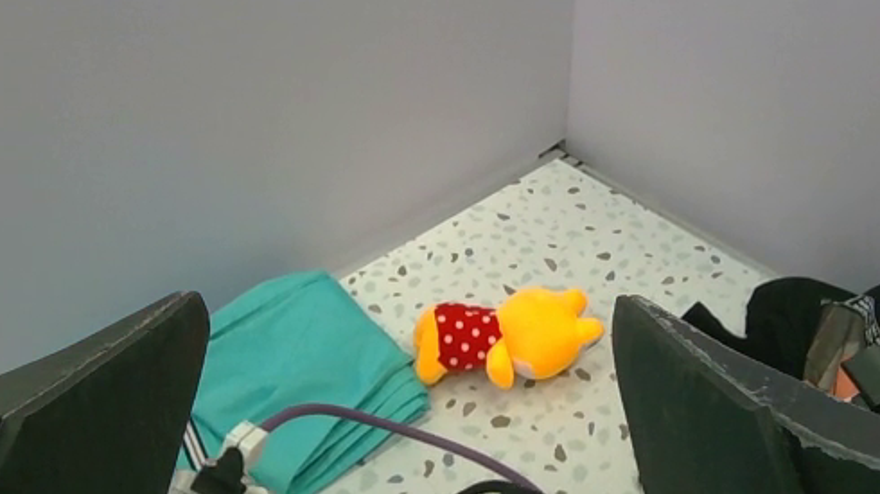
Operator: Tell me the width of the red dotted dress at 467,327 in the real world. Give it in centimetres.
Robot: Just about 7 centimetres.
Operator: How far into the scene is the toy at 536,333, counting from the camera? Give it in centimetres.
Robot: The depth is 75 centimetres.
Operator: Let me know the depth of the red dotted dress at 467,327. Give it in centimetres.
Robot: Around 76 centimetres.
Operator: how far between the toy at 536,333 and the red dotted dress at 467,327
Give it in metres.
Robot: Approximately 0.07 metres.
